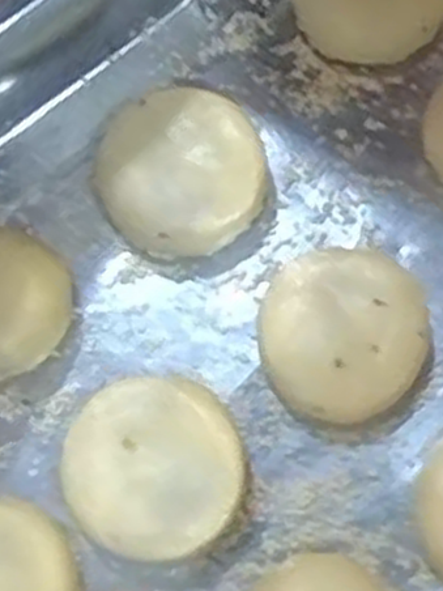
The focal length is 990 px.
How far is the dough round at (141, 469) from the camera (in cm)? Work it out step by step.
Opposite edges: (59, 469), (246, 469)
Actual size ≈ 6.3 cm
Apparent size = 246 - 59 = 187 px
Depth = focal length * actual size / apparent size = 990 * 6.3 / 187 = 33.4 cm
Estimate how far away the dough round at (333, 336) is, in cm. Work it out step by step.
Opposite edges: (344, 248), (344, 425)
Actual size ≈ 6.1 cm
Apparent size = 425 - 248 = 177 px
Depth = focal length * actual size / apparent size = 990 * 6.1 / 177 = 34.1 cm
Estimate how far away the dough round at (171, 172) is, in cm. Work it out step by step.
Opposite edges: (92, 174), (269, 174)
Actual size ≈ 6.5 cm
Apparent size = 269 - 92 = 177 px
Depth = focal length * actual size / apparent size = 990 * 6.5 / 177 = 36.4 cm
